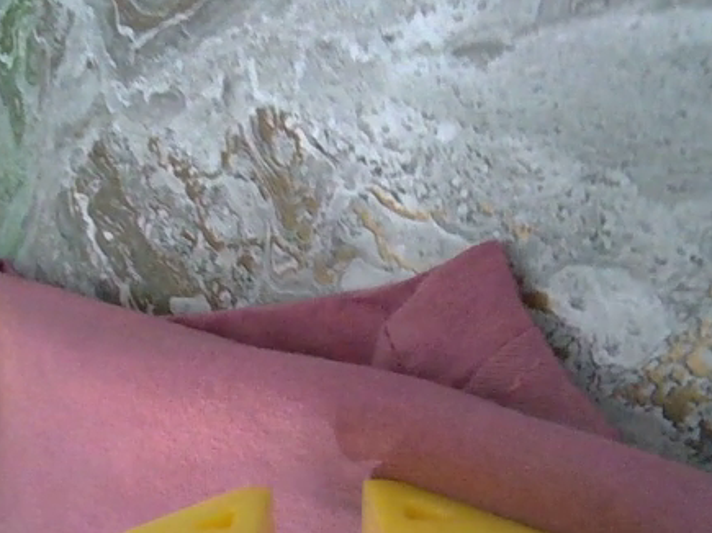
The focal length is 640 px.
further back: the spot at (532, 352) or the spot at (182, 313) = The spot at (182, 313)
lens-to-spot at (197, 133) distance = 5.8 inches
the spot at (293, 383) z-depth = 4.3 inches
estimated depth of the spot at (375, 473) = 3.8 inches
the spot at (288, 411) depth estimate = 4.2 inches
